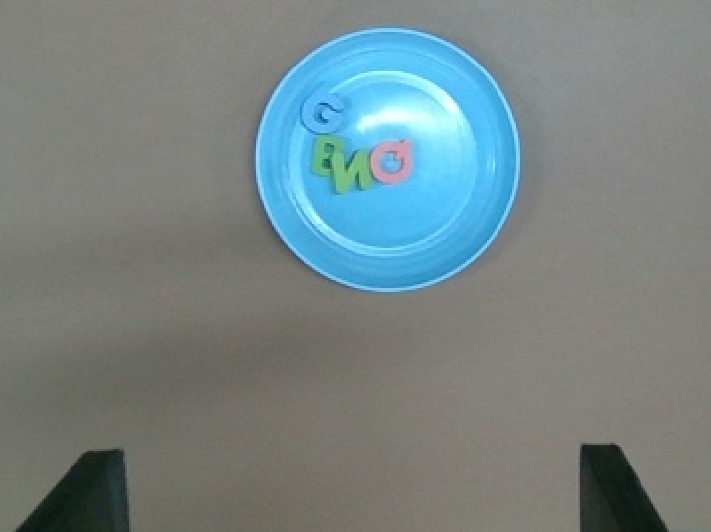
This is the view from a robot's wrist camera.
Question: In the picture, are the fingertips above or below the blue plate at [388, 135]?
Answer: below

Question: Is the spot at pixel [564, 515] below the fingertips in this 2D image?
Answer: yes

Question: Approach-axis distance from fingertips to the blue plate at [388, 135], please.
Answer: 44 centimeters

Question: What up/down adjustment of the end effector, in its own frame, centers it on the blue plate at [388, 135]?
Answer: up: 4 centimeters

